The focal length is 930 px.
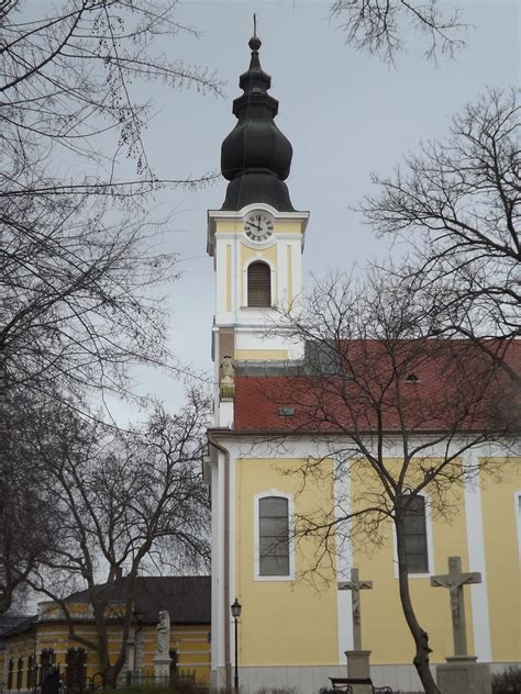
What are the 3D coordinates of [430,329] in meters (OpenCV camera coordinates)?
(2.37, -0.24, 12.99)

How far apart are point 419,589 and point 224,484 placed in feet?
20.9

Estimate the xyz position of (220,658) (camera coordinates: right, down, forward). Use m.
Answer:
(-1.14, 8.83, 26.33)

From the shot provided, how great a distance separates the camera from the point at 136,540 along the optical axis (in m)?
32.6

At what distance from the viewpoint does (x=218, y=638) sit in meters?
26.7

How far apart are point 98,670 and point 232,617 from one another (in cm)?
1544

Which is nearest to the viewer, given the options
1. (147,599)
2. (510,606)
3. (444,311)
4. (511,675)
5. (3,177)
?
(3,177)

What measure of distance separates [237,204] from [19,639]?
24787 millimetres

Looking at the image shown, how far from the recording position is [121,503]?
3014 cm

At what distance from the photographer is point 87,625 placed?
3897cm

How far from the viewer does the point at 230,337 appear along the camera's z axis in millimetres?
33969

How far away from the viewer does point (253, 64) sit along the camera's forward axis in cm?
3788

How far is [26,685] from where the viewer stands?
42.9 meters

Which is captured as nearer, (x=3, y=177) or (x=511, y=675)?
(x=3, y=177)

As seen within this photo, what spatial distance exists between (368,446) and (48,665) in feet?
62.4

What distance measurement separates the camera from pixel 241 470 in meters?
27.8

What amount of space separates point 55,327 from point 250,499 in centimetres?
2066

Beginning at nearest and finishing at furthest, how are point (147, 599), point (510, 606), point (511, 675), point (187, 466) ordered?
point (511, 675) → point (510, 606) → point (187, 466) → point (147, 599)

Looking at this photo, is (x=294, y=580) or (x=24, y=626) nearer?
(x=294, y=580)

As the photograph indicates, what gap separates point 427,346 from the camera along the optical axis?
14.6 metres

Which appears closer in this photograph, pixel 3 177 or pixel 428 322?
pixel 3 177

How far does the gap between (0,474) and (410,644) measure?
765 inches

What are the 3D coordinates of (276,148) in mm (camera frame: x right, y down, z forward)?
(623, -7757, 36344)
